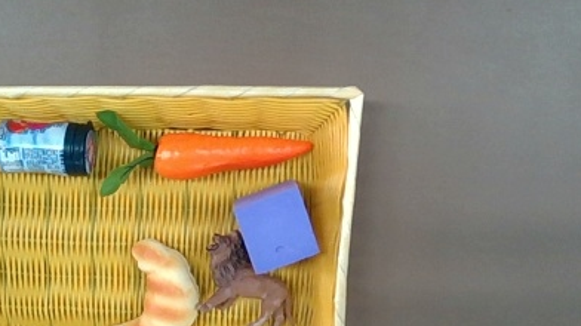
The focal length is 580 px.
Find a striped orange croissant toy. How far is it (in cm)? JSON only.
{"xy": [171, 301], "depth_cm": 53.3}
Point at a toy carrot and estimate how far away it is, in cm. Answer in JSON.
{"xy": [183, 156], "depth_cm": 51.3}
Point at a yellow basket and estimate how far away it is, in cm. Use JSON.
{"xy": [25, 268], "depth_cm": 56.7}
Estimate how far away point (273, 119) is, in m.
0.513
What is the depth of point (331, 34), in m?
0.530
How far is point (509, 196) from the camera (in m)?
0.552
